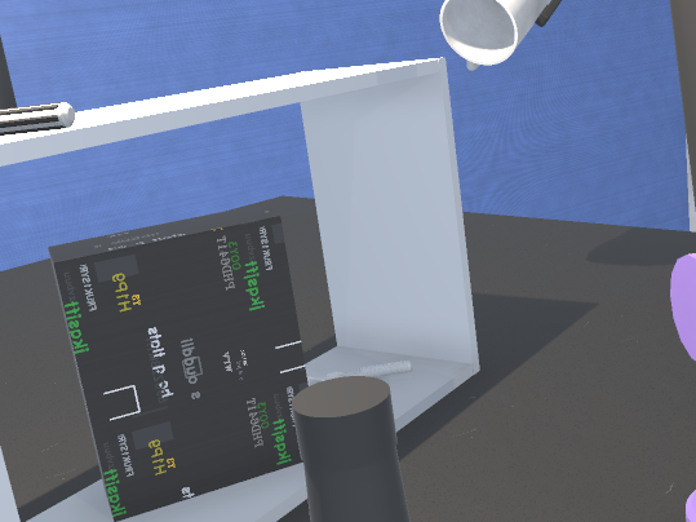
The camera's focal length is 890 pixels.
What distance is there between point (373, 92) and the box at pixel (185, 354), in inches? Number only.

12.8

What distance is there between the mug at pixel (486, 18) and the screwdriver at pixel (3, 122), in inches? Number only.

22.4

What distance is there between point (366, 261) and point (435, 69), in inches? Number only.

8.6

What distance is there between point (371, 412) and point (668, 290), in inches? Number only.

33.3

What distance is there between point (205, 343) and point (110, 500), in inches? Number only.

5.2

